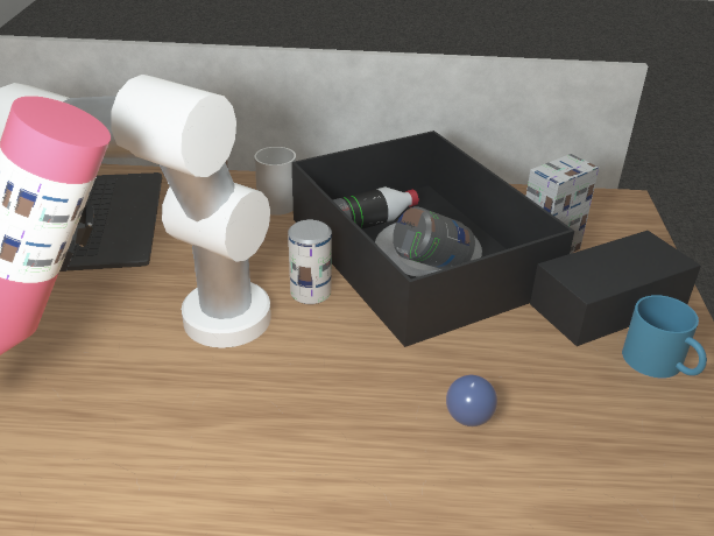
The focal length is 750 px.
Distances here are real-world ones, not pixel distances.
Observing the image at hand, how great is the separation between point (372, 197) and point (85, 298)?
0.512 meters

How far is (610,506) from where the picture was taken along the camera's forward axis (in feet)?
2.931

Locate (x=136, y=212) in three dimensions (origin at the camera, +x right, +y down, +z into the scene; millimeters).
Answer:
(-405, -102, 1389)

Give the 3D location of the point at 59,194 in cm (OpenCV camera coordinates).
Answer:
(-27.1, -6.8, 68.9)

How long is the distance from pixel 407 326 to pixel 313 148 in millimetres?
767

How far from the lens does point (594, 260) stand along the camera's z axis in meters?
1.171

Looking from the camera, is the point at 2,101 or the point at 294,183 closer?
the point at 2,101

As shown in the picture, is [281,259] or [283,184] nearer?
[281,259]

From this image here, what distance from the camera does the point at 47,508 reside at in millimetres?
875

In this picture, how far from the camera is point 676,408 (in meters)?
1.026

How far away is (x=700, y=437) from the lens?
98.4 cm

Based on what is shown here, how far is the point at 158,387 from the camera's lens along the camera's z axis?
1.039 meters

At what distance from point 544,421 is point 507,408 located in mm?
51

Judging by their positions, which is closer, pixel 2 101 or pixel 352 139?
pixel 2 101

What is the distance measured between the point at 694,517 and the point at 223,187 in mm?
701

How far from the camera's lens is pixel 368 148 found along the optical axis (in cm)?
139.2

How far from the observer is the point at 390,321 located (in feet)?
3.730

